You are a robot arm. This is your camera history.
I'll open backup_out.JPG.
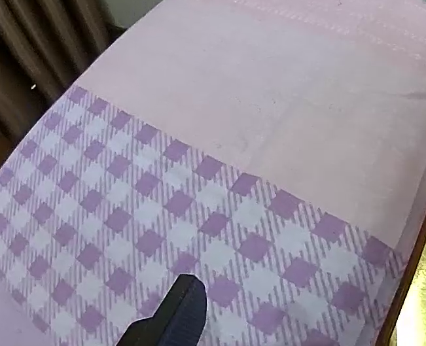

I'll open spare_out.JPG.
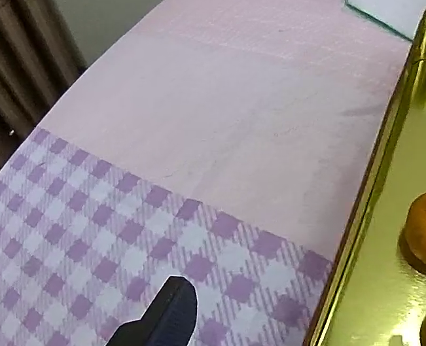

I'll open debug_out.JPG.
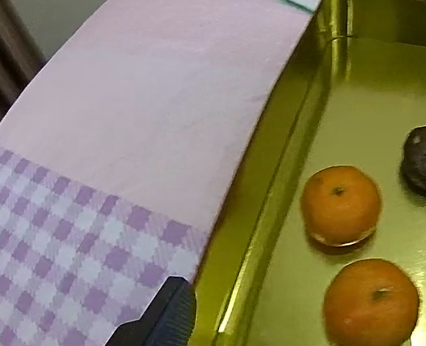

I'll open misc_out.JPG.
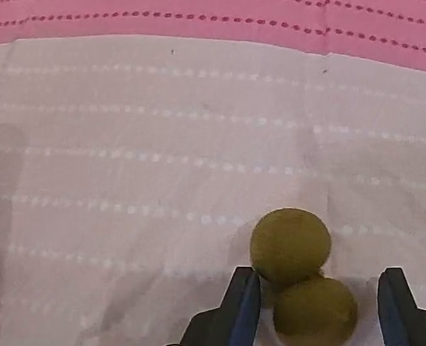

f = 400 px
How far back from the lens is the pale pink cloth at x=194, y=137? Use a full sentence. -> The photo places the pale pink cloth at x=194, y=137 at a depth of 153 mm.
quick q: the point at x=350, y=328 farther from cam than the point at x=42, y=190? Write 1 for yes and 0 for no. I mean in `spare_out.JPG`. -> 0
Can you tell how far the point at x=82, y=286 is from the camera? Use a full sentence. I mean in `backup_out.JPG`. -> The point at x=82, y=286 appears at a camera distance of 210 mm.
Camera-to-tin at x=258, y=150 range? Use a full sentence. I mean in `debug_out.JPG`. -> The distance between the camera and the tin at x=258, y=150 comes out to 183 mm.
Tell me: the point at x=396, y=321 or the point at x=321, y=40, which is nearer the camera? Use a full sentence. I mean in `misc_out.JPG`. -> Between the point at x=396, y=321 and the point at x=321, y=40, the one that comes first in depth is the point at x=396, y=321.
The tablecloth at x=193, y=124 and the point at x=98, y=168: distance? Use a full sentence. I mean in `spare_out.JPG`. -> The estimated distance from the point at x=98, y=168 to the tablecloth at x=193, y=124 is 71 mm.
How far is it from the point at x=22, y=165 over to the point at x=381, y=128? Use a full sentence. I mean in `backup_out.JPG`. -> Measured in 3D, the distance from the point at x=22, y=165 to the point at x=381, y=128 is 241 mm.
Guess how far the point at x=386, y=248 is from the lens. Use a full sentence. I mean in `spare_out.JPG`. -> The point at x=386, y=248 appears at a camera distance of 183 mm.
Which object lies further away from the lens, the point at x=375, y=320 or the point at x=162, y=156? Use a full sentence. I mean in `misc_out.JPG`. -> Between the point at x=375, y=320 and the point at x=162, y=156, the more distant from the lens is the point at x=162, y=156.
